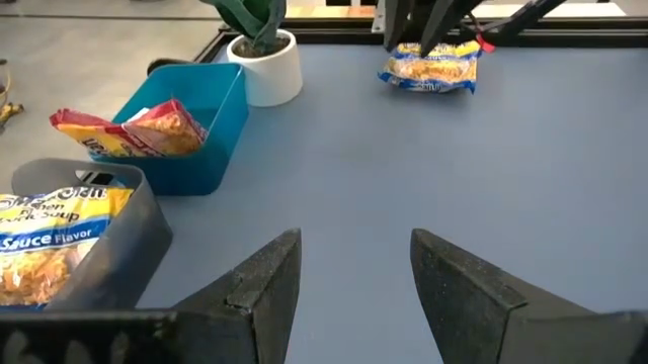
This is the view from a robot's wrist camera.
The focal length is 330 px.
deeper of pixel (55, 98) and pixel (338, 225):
pixel (55, 98)
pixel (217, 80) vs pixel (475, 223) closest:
pixel (475, 223)
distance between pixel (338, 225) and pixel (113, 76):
2.765 m
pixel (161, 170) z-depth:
0.335 m
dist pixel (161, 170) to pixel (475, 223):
0.317 m
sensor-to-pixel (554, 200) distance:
0.322 m
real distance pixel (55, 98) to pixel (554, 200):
2.935 m
